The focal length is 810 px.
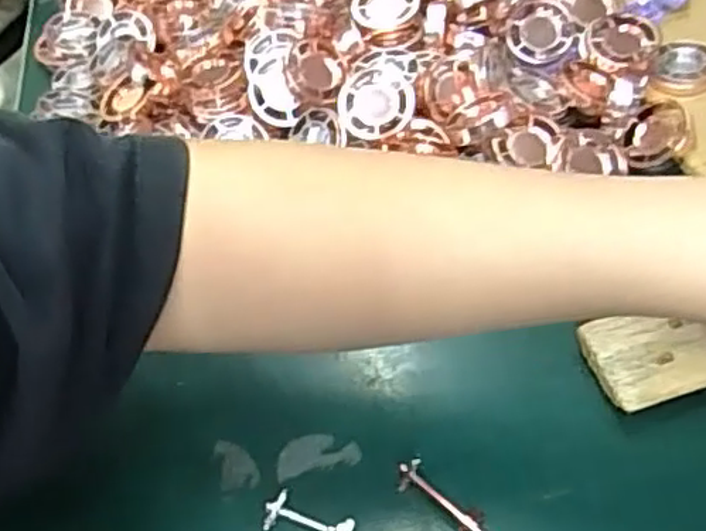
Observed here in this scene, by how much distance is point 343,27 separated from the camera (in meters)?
0.495

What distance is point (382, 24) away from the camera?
1.612 feet

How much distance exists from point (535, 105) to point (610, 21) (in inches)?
2.86

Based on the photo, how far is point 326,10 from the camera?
50.9 cm

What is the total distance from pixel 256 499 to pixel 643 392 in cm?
17.2

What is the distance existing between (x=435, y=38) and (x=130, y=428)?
0.928 feet

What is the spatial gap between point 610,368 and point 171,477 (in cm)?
20.0

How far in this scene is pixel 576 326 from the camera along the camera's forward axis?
37.4 centimetres

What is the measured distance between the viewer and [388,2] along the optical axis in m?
0.498

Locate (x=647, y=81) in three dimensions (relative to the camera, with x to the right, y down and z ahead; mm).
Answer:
(160, -100, 451)

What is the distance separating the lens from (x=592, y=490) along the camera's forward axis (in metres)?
0.335

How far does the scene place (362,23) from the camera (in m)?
0.494

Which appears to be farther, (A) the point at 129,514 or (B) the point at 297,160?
(A) the point at 129,514

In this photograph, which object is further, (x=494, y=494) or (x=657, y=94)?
(x=657, y=94)

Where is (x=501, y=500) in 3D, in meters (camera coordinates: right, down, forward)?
(0.063, 0.099, 0.337)

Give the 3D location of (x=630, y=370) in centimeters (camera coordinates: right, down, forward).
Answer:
(12.2, 4.6, 35.5)

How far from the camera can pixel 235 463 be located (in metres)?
0.358

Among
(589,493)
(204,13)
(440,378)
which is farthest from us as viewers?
(204,13)

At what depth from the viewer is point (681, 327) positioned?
0.366 metres

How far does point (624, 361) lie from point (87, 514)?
0.800ft

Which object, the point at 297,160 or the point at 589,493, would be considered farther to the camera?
the point at 589,493

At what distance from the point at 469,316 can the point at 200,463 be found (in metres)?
0.149

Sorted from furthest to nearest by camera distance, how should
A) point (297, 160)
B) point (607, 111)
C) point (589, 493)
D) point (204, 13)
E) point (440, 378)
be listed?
point (204, 13) > point (607, 111) > point (440, 378) > point (589, 493) > point (297, 160)
